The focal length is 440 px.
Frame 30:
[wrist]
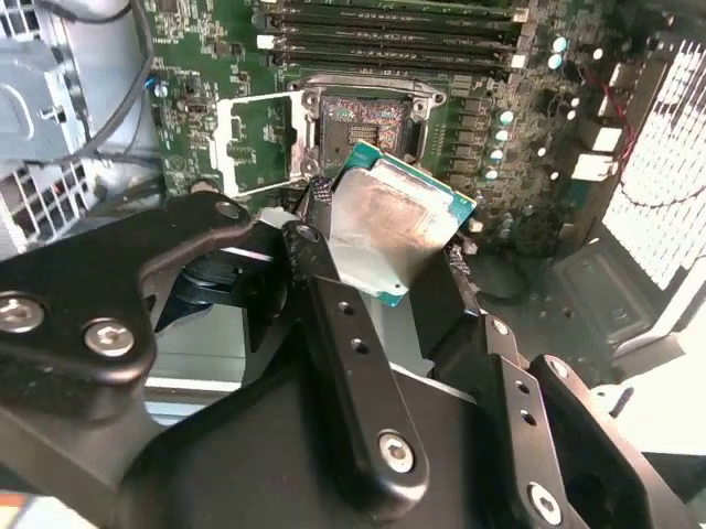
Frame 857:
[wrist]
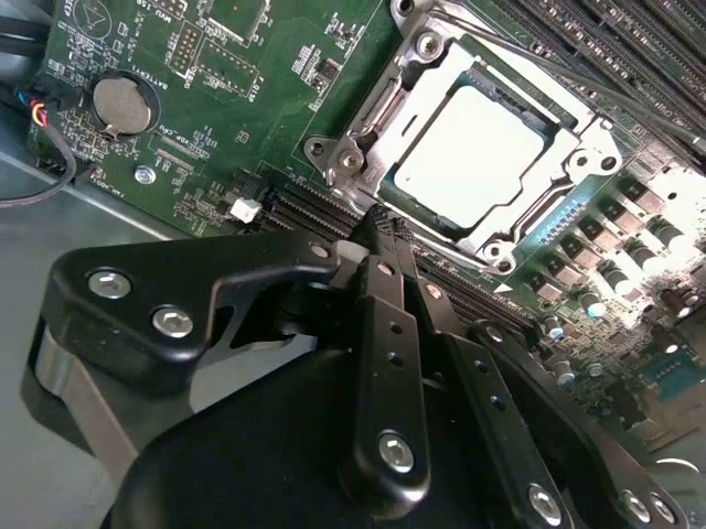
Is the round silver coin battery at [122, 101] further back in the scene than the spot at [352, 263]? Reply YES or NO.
YES.

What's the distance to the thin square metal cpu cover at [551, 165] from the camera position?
The thin square metal cpu cover at [551, 165] sits about 0.158 m away.

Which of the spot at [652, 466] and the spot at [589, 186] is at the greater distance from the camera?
Farther: the spot at [652, 466]

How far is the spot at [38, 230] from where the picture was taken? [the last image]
Maybe 0.150 m.

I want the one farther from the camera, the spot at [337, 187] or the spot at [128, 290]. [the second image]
I'd go with the spot at [337, 187].

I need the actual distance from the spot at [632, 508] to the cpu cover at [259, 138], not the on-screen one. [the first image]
My estimate is 0.282 m.

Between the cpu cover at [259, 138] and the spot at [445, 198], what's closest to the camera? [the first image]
The spot at [445, 198] is the nearer one.

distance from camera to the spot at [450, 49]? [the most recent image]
About 0.138 m.

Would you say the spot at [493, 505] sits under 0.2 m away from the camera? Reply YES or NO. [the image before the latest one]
YES.

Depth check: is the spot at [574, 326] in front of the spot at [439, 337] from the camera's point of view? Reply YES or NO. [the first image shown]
NO.

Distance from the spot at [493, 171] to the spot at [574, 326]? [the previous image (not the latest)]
That's roughly 0.116 m.

